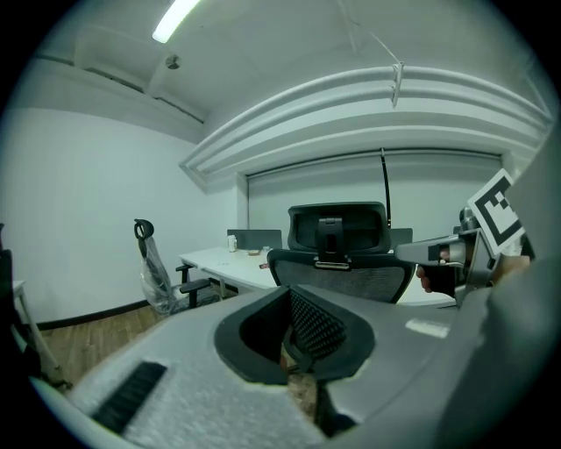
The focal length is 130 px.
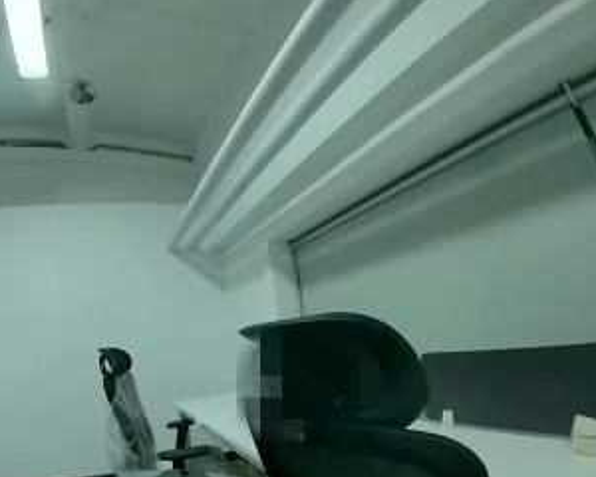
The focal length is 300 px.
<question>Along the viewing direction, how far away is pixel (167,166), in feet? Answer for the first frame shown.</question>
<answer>Looking through the camera, pixel (167,166) is about 4.8 feet away.</answer>
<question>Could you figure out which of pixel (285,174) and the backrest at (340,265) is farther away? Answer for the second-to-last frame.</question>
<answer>In terms of distance to the camera, between pixel (285,174) and the backrest at (340,265) the larger belongs to pixel (285,174).</answer>
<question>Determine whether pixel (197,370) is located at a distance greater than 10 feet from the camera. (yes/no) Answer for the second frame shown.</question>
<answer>No.</answer>
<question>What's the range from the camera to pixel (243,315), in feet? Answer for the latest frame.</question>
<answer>The distance between the camera and pixel (243,315) comes out to 7.6 feet.</answer>
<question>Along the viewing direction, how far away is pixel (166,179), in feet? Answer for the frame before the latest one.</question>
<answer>The camera sees pixel (166,179) at a depth of 4.8 feet.</answer>
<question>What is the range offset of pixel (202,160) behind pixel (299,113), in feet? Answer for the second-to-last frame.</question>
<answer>Seen from the camera, pixel (202,160) lies further off than pixel (299,113) by about 2.3 feet.</answer>
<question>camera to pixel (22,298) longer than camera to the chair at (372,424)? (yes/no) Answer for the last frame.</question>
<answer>Yes.</answer>
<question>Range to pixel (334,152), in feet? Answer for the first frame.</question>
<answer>Measured from the camera, pixel (334,152) is 3.9 feet away.</answer>
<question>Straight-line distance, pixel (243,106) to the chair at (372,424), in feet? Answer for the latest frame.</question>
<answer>The 3D distance between pixel (243,106) and the chair at (372,424) comes to 7.7 feet.</answer>
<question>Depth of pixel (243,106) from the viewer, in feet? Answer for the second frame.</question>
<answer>The distance between the lens and pixel (243,106) is 7.5 feet.</answer>
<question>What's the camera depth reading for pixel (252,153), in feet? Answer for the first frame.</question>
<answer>The camera depth at pixel (252,153) is 5.0 feet.</answer>
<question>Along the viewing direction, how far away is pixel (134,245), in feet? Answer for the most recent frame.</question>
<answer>Looking through the camera, pixel (134,245) is about 7.6 feet away.</answer>
